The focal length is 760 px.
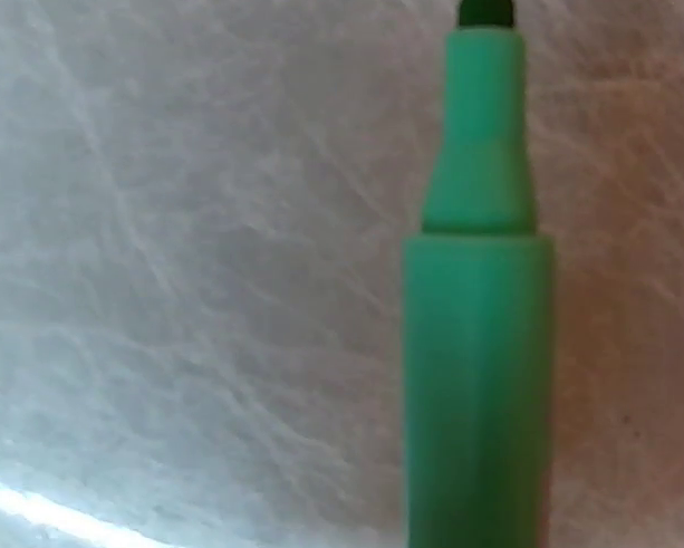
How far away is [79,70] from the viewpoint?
113 millimetres

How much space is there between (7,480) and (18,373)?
0.85 inches

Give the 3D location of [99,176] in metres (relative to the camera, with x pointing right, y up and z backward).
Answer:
(-0.039, 0.015, -0.115)

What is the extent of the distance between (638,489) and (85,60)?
0.383ft

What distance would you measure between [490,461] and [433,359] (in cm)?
1.0

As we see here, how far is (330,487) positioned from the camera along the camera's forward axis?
120 mm

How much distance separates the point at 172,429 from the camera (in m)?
0.120

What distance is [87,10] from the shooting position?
0.368ft

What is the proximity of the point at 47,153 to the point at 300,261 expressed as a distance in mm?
46

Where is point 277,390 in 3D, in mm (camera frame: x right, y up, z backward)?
(-10, -18, -118)

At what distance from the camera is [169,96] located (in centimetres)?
11.3

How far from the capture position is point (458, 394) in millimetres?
64

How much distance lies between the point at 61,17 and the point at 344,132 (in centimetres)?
5.2

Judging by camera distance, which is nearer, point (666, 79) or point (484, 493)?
point (484, 493)

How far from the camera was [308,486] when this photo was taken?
0.393 ft

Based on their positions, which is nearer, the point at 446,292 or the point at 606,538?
the point at 446,292

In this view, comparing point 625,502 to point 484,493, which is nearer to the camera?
point 484,493

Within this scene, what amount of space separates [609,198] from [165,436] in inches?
3.21

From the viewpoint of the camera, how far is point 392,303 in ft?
0.378

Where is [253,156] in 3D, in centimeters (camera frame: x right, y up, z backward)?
(-1.4, 1.8, -11.4)

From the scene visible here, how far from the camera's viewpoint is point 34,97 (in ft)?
0.375
